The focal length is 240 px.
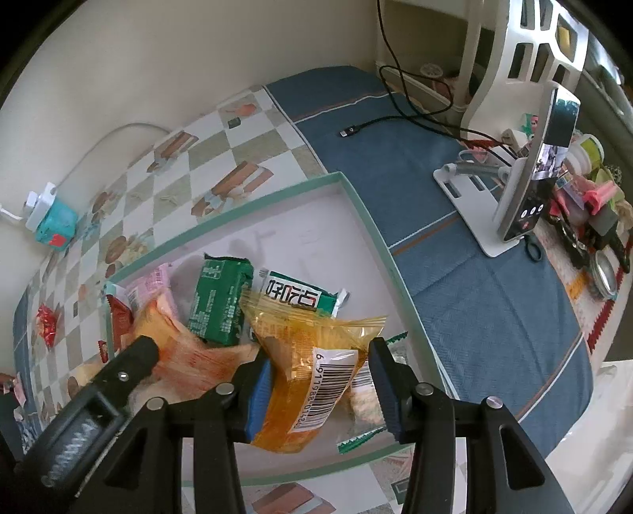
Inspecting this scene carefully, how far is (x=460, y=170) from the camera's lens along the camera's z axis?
20.9 cm

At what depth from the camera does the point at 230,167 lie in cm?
26.6

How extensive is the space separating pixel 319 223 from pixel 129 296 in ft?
0.669

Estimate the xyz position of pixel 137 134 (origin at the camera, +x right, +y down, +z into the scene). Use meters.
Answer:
(-0.336, -0.264, 0.289)

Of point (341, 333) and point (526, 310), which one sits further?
point (526, 310)

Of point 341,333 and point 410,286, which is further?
point 410,286

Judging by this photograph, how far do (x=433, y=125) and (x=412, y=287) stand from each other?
24.1 cm

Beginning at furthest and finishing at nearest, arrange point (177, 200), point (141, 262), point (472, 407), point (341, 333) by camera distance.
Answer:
1. point (177, 200)
2. point (141, 262)
3. point (341, 333)
4. point (472, 407)

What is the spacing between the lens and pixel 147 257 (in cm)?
21.0

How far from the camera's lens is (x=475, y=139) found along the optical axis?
23.6 centimetres

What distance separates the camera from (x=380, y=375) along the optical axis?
0.305ft

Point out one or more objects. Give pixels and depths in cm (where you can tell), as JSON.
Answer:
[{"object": "blue cloth", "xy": [455, 222], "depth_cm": 21.3}, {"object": "yellow bag", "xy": [313, 368], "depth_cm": 9.9}, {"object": "phone", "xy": [548, 162]}, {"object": "black cable", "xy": [380, 119]}]

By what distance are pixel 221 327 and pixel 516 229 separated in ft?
0.909

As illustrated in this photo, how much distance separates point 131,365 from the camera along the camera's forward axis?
9.2cm

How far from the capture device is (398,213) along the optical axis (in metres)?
0.222

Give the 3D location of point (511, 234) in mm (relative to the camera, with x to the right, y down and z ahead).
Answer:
(183, -43, 179)

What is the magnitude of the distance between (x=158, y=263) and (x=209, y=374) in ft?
0.499

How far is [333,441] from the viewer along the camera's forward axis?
163 millimetres
